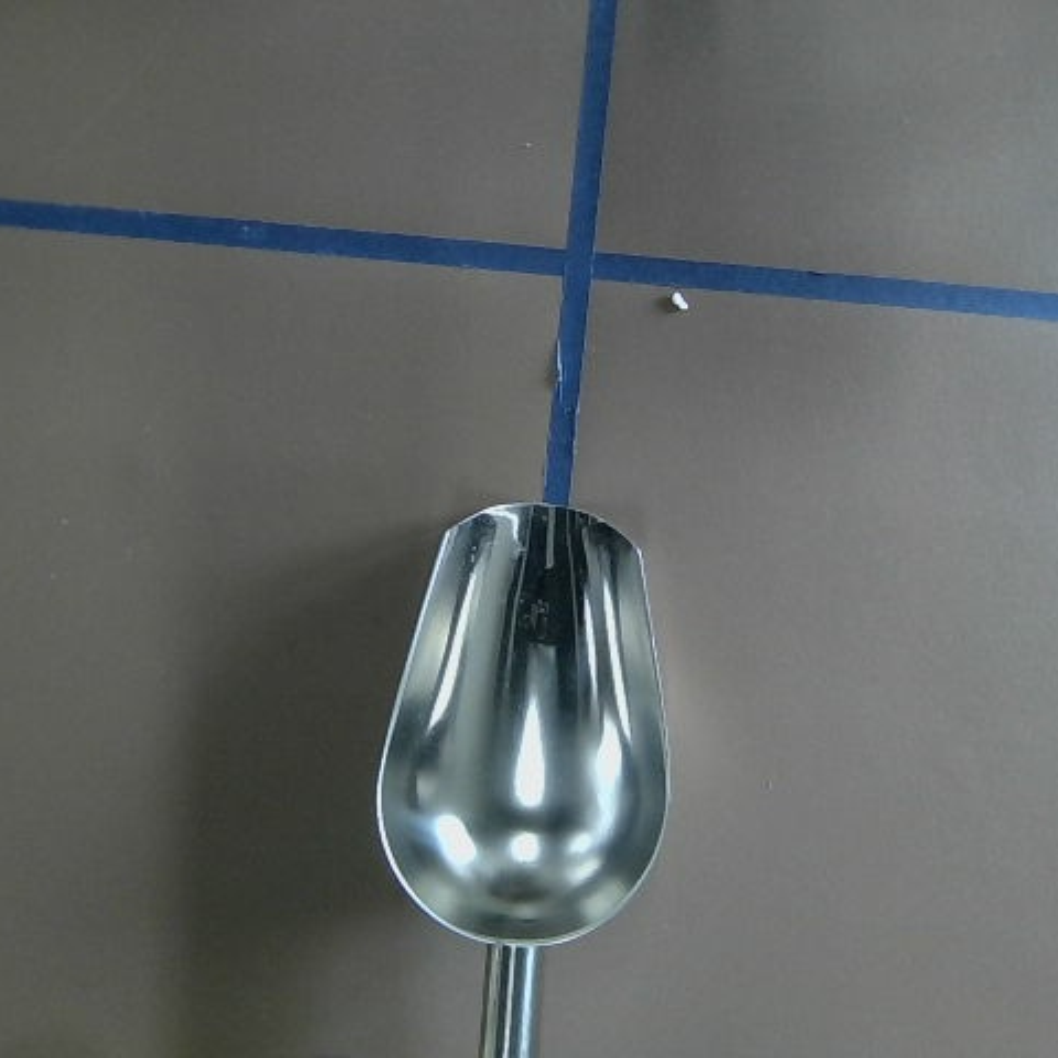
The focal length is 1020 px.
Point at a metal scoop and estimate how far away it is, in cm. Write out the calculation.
Position in the image: (523, 772)
Endpoints: (386, 748), (664, 817)
Size in pixels = √((664 − 386)² + (817 − 748)²) = 286 px
Physical size ≈ 9.7 cm
Depth = focal length × physical size ÷ size in pixels = 1020 × 9.7 ÷ 286 = 34.6 cm
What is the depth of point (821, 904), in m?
0.38
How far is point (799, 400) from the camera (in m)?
0.38
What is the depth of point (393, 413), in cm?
37.6
